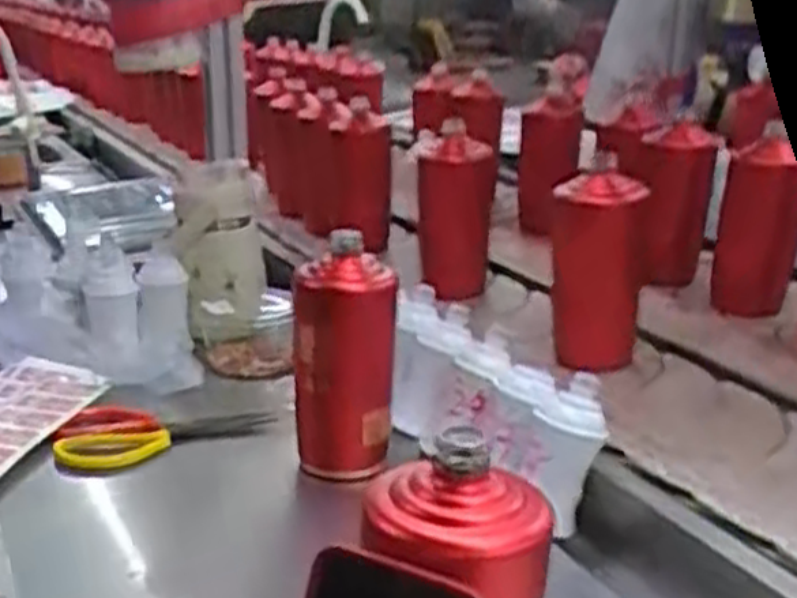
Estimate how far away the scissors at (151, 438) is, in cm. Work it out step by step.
Opposite edges: (67, 423), (273, 422)
Physical span parallel to the image plane ≈ 18.4 cm
Span in pixels = √((273 - 67)² + (423 - 422)²) = 206 px
Focal length ≈ 1010 px
Distance from the camera = focal length · physical span / span in pixels = 1010 · 18.4 / 206 = 90.2 cm
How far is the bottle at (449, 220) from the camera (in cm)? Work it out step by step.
Opposite edges: (454, 117), (464, 300)
Physical span parallel to the image plane ≈ 21.4 cm
Span in pixels = √((464 - 454)² + (300 - 117)²) = 183 px
Distance from the camera = focal length · physical span / span in pixels = 1010 · 21.4 / 183 = 118.1 cm
